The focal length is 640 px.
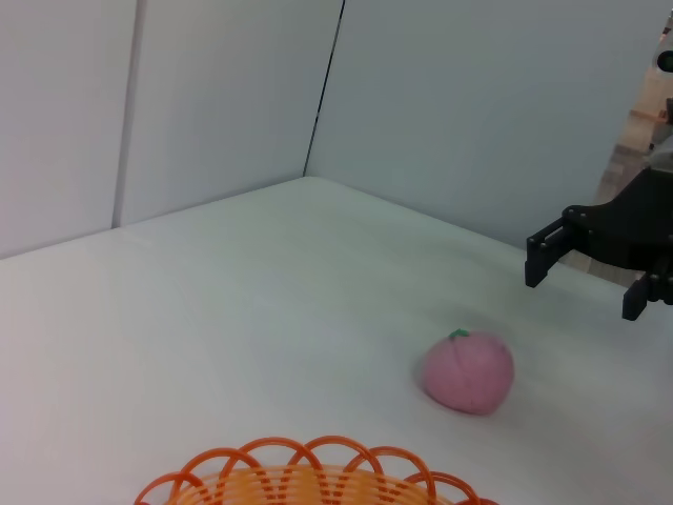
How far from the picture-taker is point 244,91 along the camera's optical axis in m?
0.77

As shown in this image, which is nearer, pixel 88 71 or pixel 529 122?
pixel 88 71

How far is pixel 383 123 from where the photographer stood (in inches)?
38.42

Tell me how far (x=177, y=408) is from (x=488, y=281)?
18.24 inches

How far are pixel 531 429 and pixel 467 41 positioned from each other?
1.951ft

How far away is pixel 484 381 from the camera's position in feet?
1.56

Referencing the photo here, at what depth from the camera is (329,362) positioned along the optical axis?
1.694 ft

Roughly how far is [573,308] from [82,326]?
1.792ft

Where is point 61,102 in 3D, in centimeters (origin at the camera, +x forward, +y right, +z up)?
(52.3, -21.7, 12.4)

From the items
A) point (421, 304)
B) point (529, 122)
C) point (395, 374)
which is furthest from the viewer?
point (529, 122)

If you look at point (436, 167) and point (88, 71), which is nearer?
point (88, 71)

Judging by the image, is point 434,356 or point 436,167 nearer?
point 434,356

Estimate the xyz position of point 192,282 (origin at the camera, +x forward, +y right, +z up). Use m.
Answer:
(0.586, -0.125, -0.025)

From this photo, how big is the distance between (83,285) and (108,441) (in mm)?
192

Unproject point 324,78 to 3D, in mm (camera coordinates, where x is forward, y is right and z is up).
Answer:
(972, -8, 268)

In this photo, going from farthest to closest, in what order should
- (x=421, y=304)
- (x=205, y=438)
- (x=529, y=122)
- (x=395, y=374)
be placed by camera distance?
(x=529, y=122), (x=421, y=304), (x=395, y=374), (x=205, y=438)

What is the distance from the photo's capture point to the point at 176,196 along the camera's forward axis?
72.2 cm

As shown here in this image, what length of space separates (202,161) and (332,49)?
0.33m

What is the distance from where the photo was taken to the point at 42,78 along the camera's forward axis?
497mm

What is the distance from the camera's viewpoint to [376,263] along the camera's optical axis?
74.2 cm

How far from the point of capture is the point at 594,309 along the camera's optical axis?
77.0 cm

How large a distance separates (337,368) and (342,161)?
55.9 centimetres

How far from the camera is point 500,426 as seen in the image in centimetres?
49.0
